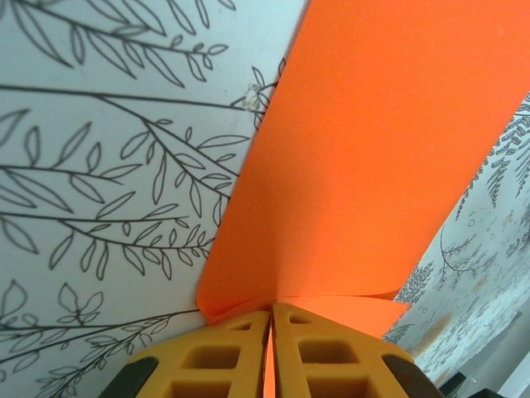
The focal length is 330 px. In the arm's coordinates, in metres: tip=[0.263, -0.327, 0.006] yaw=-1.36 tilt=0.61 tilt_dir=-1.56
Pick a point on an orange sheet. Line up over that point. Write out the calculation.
Orange sheet: pixel (398, 93)
Spot straight below the gripper: (267, 319)
Gap right in the picture ~ 0.038 m
Gap up in the picture ~ 0.058 m
Picture right, in the arm's axes = (cos(yaw), sin(yaw)) = (cos(-1.36), sin(-1.36)) = (0.209, -0.978)
Picture up, in the arm's axes = (-sin(yaw), cos(yaw)) = (0.978, 0.209)
Move = gap right * picture right + gap up * picture up = 0.038 * (0.209, -0.978) + 0.058 * (0.978, 0.209) = (0.065, -0.025) m
Target = tip + move = (0.263, -0.327) + (0.065, -0.025) = (0.328, -0.352) m
Distance to move = sqrt(0.065**2 + (-0.025)**2) = 0.070 m
Already lined up (within 0.02 m)? 0.070 >= 0.02, so no
